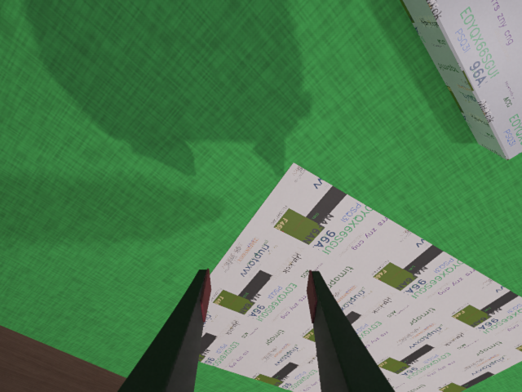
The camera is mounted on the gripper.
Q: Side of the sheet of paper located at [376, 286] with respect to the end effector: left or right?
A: Right.
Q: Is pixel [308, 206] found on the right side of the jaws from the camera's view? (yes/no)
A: Yes.
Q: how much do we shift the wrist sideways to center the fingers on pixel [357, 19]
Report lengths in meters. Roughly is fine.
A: Right 0.04 meters.
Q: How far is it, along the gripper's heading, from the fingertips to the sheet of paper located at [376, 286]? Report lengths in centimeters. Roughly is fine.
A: About 6 centimeters.
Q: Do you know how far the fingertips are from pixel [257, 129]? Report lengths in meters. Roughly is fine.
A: About 0.08 meters.
